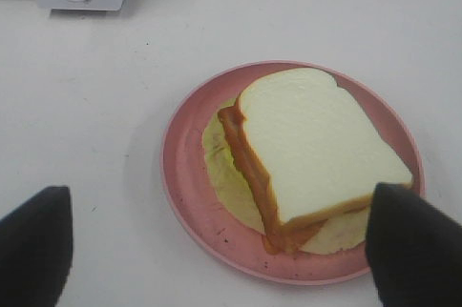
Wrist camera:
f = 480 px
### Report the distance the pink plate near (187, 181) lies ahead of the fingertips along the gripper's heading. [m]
0.242 meters.

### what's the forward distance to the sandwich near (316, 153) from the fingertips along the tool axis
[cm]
21.9 centimeters.

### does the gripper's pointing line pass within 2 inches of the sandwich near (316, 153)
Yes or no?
No.

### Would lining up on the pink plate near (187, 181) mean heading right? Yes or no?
No.

